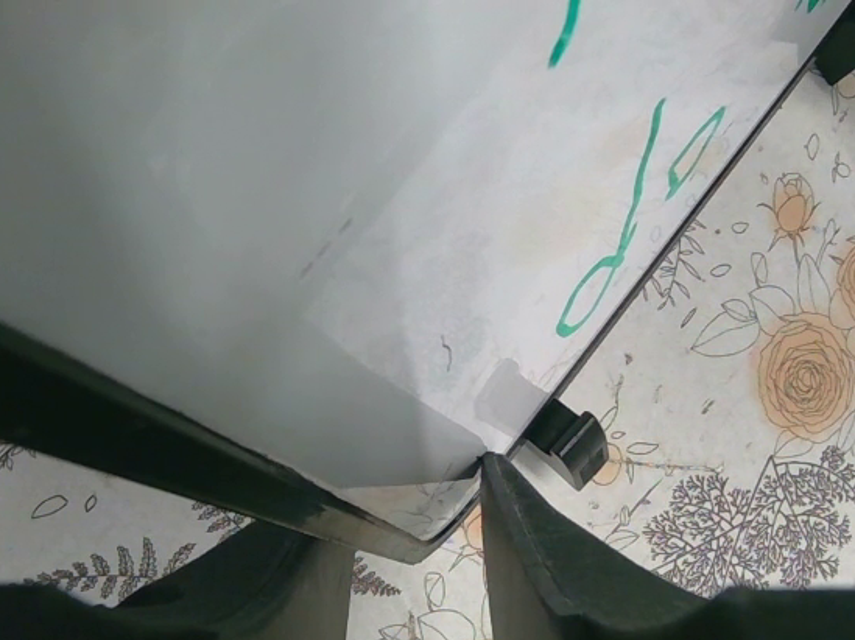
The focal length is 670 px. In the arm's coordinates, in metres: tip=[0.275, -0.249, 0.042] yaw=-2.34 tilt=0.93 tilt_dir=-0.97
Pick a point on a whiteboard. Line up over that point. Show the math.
Whiteboard: pixel (320, 209)
Going straight down, the gripper lands at: (421, 464)
Offset right in the image ≈ -0.033 m
Offset up in the image ≈ 0.028 m
Image right, in the arm's axes = (cos(yaw), sin(yaw)) = (cos(-2.34), sin(-2.34)) = (-0.696, -0.718)
Image up, in the arm's axes = (-sin(yaw), cos(yaw)) = (0.718, -0.696)
Move = offset right * image right + offset up * image up = -0.033 * (-0.696, -0.718) + 0.028 * (0.718, -0.696) = (0.043, 0.004) m
New position = tip + move = (0.275, -0.249) + (0.043, 0.004) = (0.318, -0.245) m
Length of the move = sqrt(0.043^2 + 0.004^2) = 0.043 m
Lined up already (within 0.02 m)? 0.043 >= 0.02, so no
